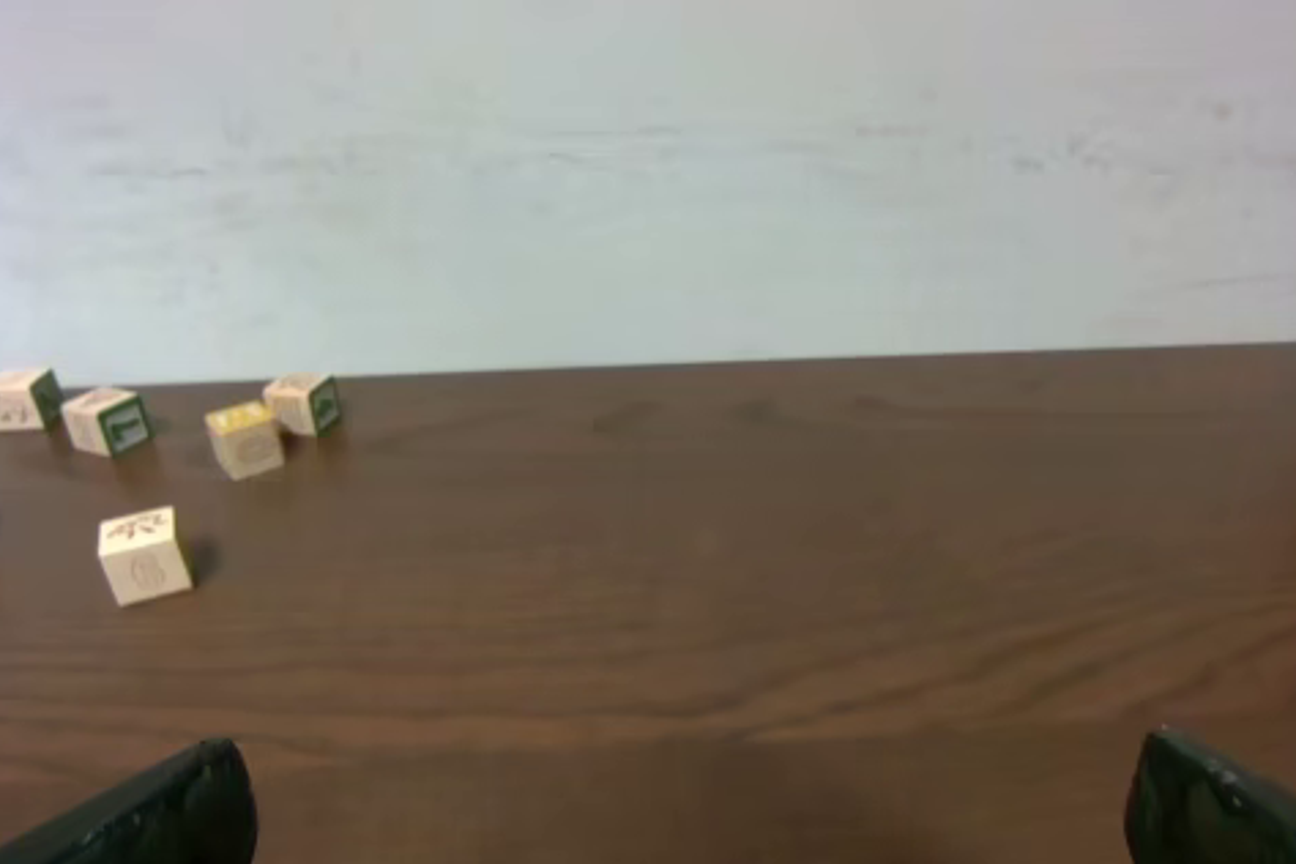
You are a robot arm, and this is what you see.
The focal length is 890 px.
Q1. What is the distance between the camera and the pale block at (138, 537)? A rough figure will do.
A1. 15 inches

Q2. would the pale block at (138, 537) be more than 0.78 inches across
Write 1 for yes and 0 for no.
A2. 1

